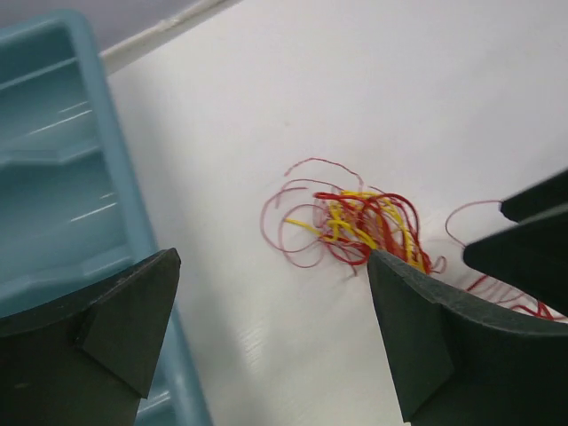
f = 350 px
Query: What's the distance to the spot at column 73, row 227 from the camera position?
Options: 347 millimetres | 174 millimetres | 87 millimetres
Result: 347 millimetres
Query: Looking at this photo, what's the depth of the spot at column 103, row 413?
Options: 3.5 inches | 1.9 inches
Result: 3.5 inches
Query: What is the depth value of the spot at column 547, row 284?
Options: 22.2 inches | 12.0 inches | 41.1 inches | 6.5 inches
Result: 6.5 inches
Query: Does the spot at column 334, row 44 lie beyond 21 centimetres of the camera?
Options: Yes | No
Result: Yes
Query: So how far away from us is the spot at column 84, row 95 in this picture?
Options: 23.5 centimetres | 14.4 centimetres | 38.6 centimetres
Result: 38.6 centimetres
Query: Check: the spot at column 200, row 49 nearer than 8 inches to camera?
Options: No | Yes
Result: No
